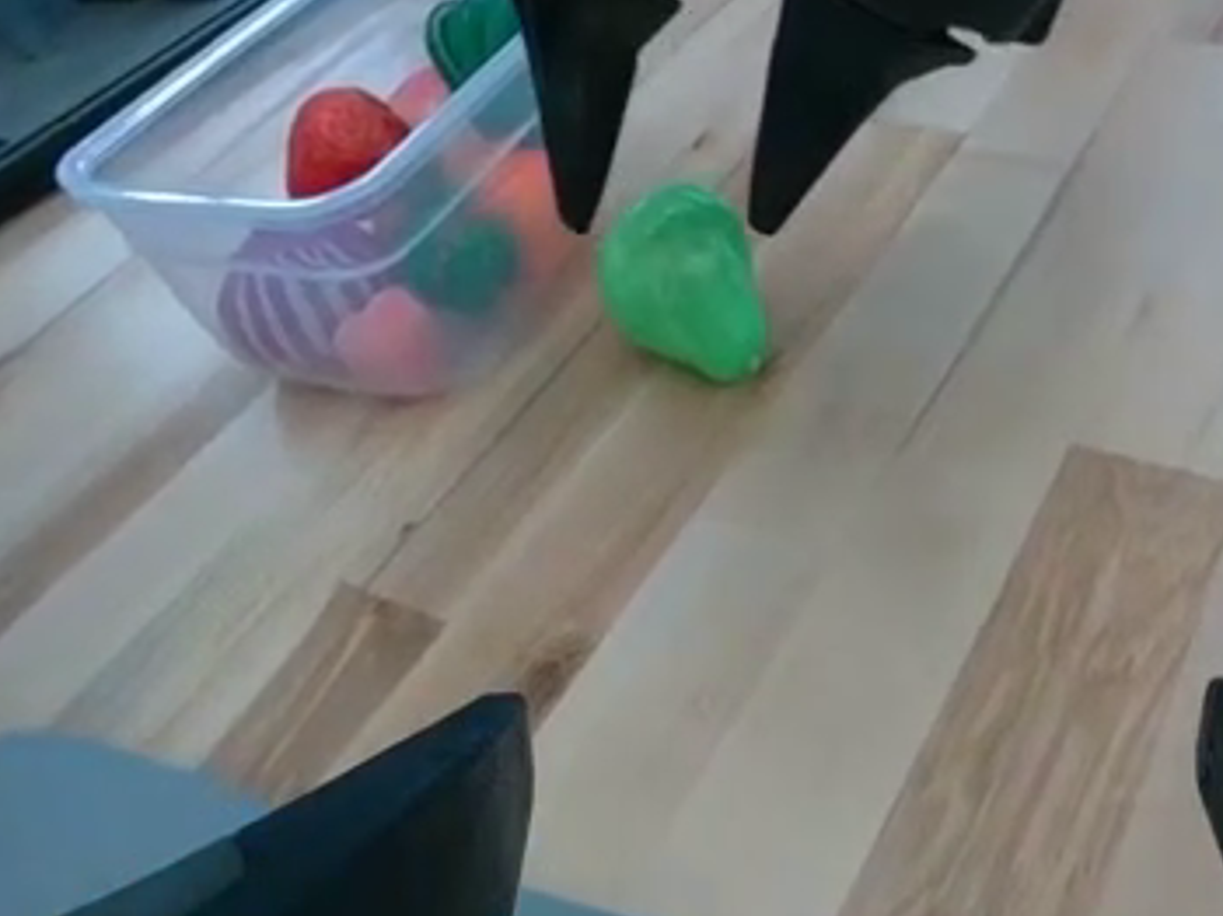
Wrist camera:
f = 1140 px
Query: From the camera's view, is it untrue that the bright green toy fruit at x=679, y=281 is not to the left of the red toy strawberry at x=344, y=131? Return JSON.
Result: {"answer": "no"}
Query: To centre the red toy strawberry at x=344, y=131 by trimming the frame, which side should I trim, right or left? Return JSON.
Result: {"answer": "right"}
